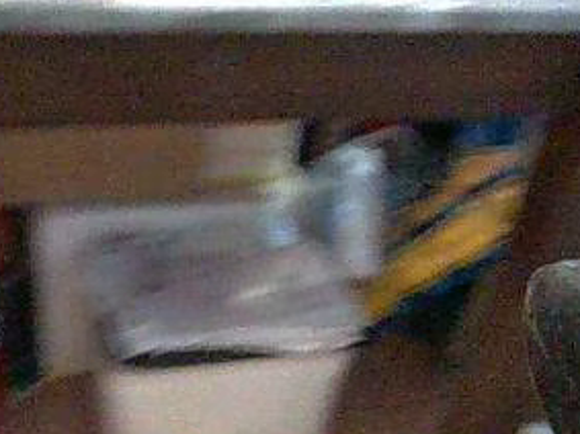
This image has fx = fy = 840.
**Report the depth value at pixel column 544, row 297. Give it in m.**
Looks like 0.101 m.

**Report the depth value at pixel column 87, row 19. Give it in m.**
Looks like 0.491 m.

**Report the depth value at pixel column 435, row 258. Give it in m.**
Looks like 1.131 m.

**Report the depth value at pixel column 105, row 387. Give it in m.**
Looks like 0.990 m.

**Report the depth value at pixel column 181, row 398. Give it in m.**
Looks like 0.991 m.

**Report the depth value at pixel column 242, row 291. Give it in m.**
Looks like 1.022 m.

